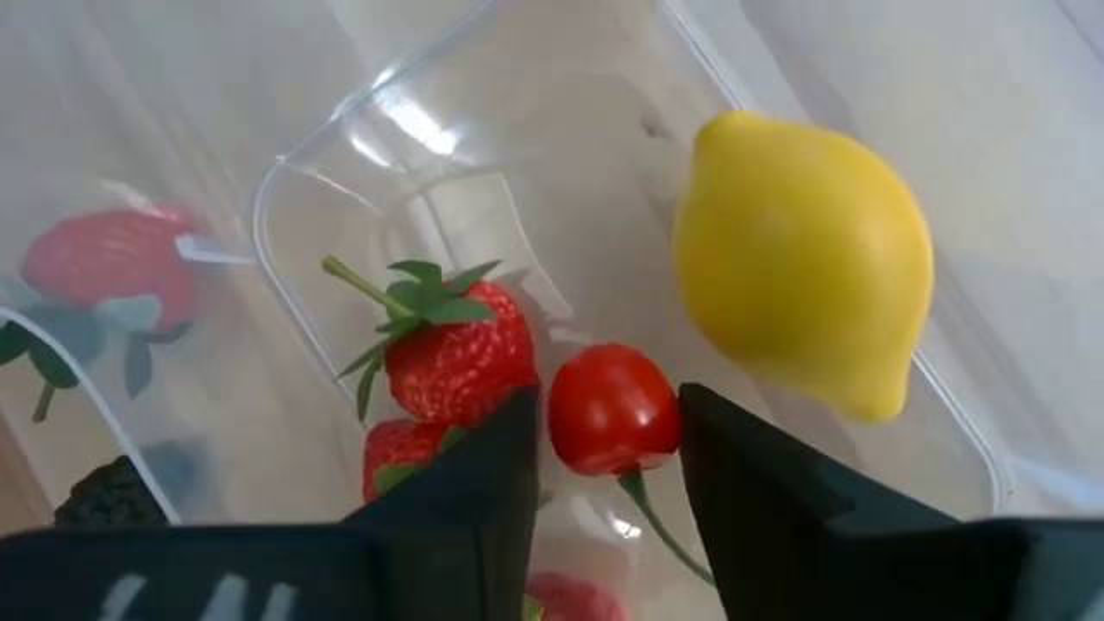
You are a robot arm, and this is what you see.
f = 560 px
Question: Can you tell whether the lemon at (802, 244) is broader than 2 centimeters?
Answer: yep

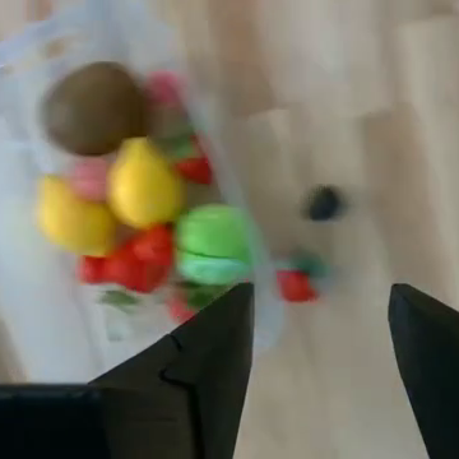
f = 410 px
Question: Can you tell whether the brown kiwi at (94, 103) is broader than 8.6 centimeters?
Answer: nope

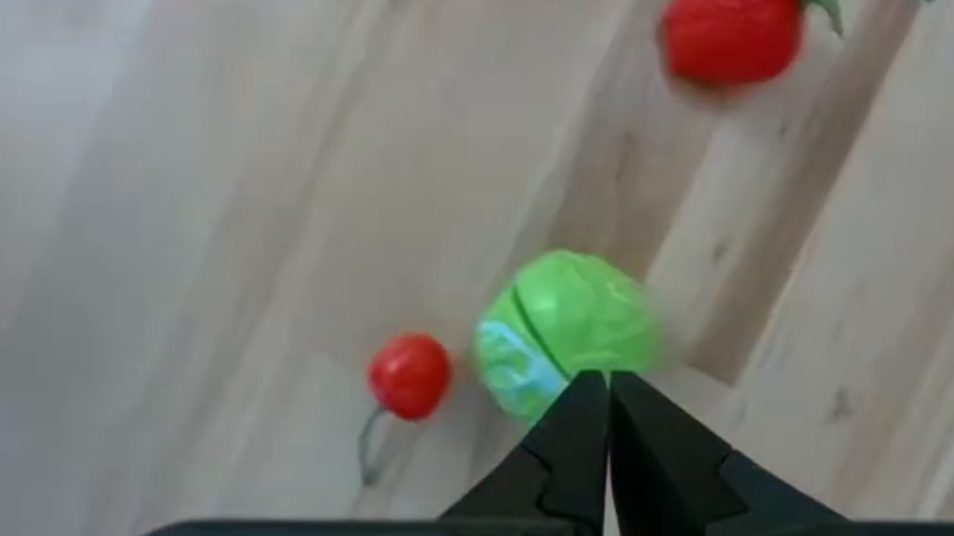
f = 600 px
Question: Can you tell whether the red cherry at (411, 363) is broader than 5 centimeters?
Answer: nope

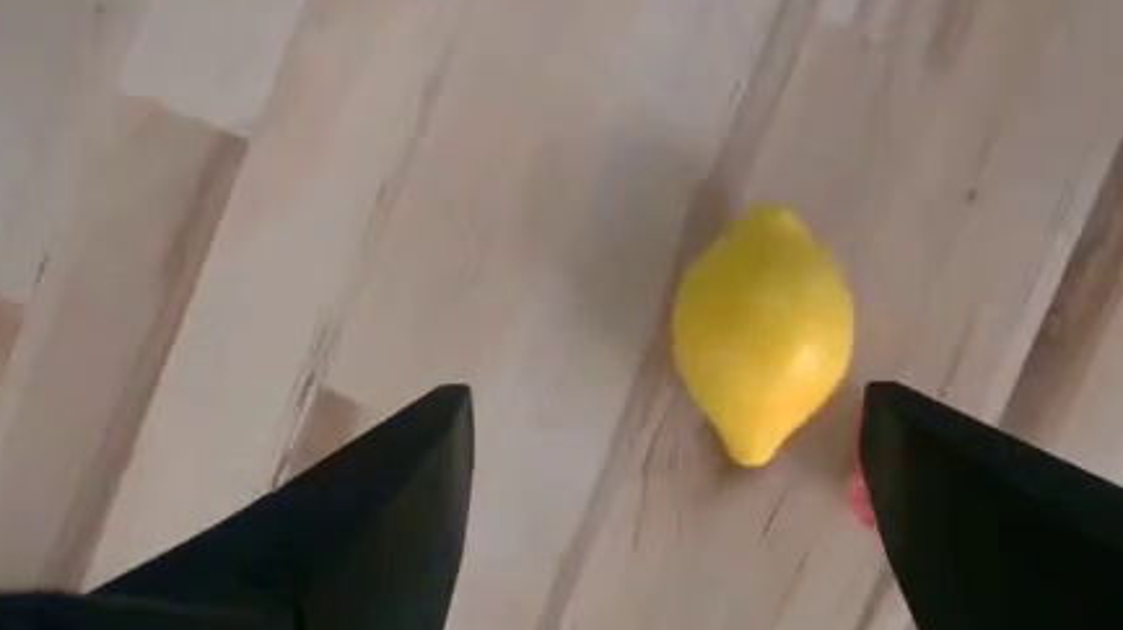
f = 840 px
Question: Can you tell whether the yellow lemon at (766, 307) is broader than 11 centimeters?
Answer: nope

